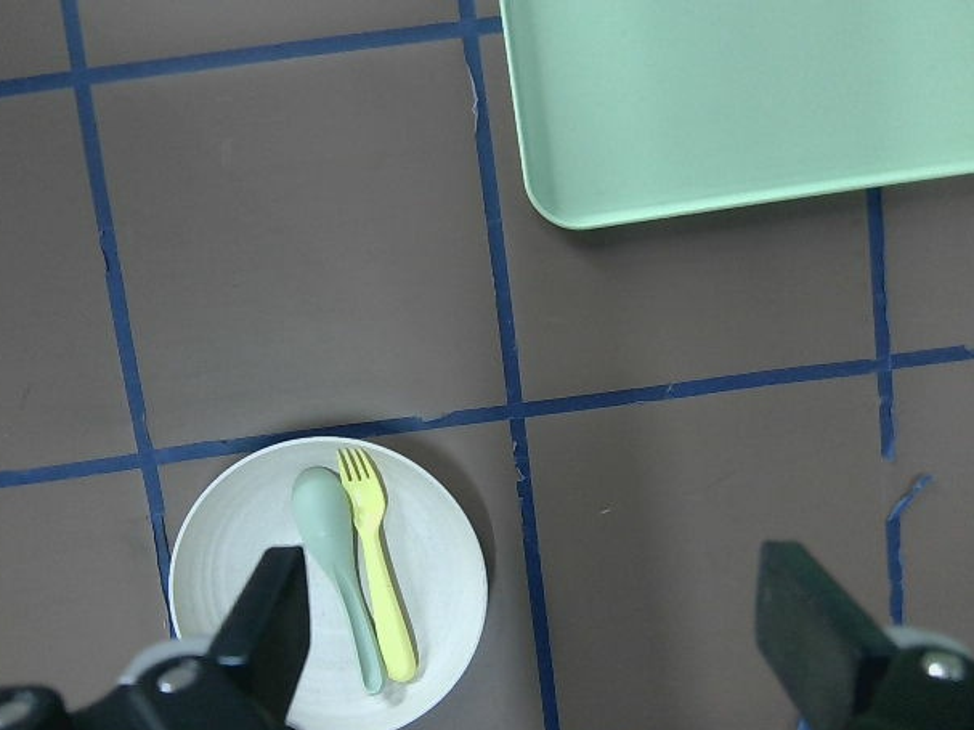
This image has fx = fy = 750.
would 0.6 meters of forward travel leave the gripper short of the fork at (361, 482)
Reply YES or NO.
NO
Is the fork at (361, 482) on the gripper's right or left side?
From what I can see, left.
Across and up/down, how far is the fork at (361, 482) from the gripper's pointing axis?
It's 0.092 meters to the left and 0.091 meters down.
